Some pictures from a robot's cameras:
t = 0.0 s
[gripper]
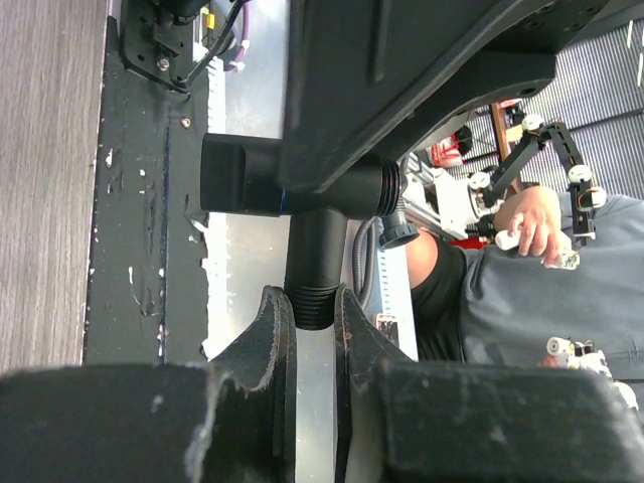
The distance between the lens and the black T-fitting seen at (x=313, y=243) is 13.1 centimetres.
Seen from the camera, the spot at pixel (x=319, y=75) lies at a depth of 9.9 centimetres.
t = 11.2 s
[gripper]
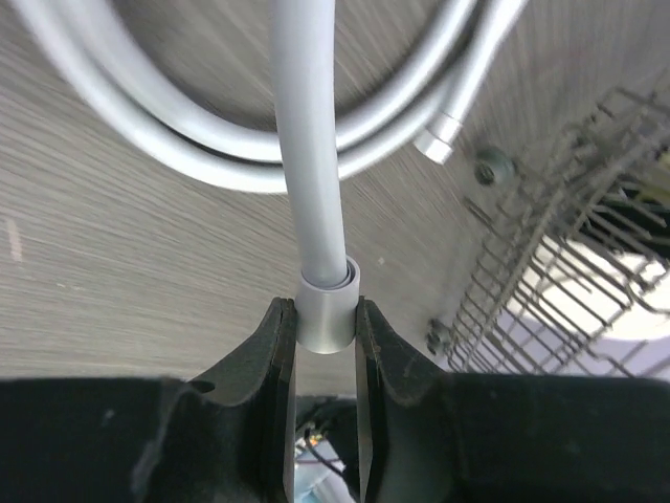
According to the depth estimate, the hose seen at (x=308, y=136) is 9.3 centimetres from the camera.
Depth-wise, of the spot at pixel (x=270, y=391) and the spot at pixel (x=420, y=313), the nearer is the spot at pixel (x=270, y=391).
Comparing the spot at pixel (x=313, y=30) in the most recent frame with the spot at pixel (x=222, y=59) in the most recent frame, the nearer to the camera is the spot at pixel (x=313, y=30) in the most recent frame.
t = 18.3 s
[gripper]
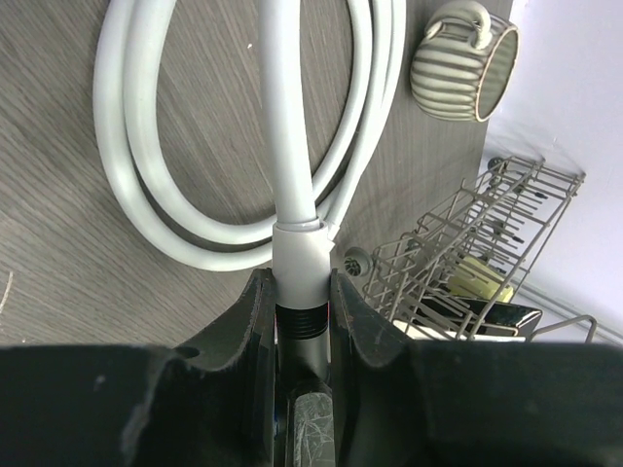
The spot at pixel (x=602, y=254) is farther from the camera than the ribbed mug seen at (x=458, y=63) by 39.3 centimetres.
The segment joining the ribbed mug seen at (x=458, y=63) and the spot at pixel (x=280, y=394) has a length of 31.3 centimetres.
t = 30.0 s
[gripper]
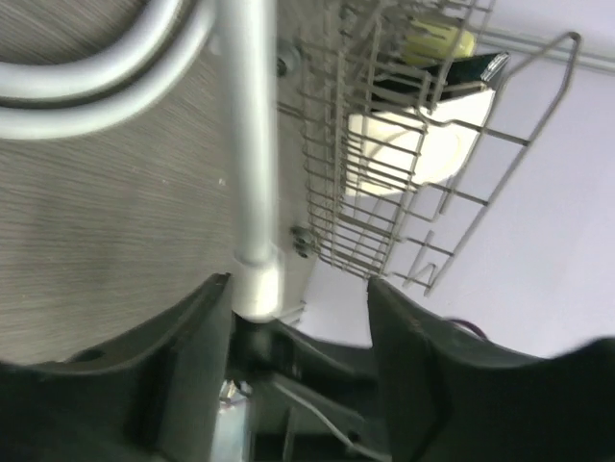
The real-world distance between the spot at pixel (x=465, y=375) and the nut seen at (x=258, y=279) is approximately 10.1 centimetres.
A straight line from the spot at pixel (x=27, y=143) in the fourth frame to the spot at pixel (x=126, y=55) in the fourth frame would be 6.9 centimetres long.
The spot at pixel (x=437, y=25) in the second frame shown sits 22.6 centimetres from the camera.
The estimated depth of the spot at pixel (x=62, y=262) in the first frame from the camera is 27.0 centimetres.
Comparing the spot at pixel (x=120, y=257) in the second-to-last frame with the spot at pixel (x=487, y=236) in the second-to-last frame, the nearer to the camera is the spot at pixel (x=120, y=257) in the second-to-last frame.
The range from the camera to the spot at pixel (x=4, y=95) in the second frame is 14.0 centimetres.
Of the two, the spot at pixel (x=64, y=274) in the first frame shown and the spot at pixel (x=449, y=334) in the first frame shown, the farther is the spot at pixel (x=449, y=334) in the first frame shown.
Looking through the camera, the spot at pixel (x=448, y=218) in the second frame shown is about 41.2 centimetres away.
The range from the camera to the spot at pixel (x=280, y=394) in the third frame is 14.2 centimetres.
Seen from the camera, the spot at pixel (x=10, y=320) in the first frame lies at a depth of 23.9 centimetres.
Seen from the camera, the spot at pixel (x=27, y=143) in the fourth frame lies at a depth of 18.9 centimetres.
